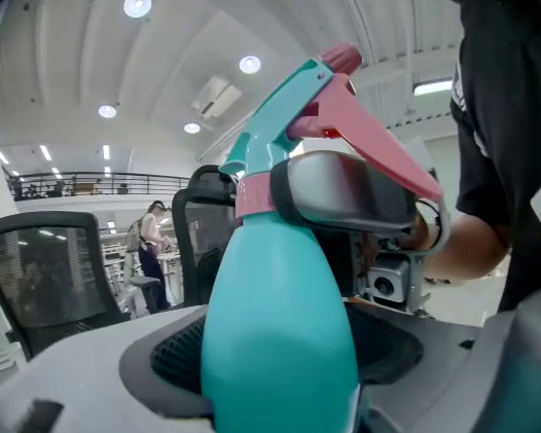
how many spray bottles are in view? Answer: there is one spray bottle.
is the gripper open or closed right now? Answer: open, with its jaws apart
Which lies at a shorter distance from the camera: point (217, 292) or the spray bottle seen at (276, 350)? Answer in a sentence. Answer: Between point (217, 292) and the spray bottle seen at (276, 350), the one more in the foreground is the spray bottle seen at (276, 350).
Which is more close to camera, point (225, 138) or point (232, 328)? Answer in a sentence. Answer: Comparing how far point (225, 138) and point (232, 328) are from the camera, the nearer is point (232, 328).
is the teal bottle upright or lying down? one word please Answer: upright
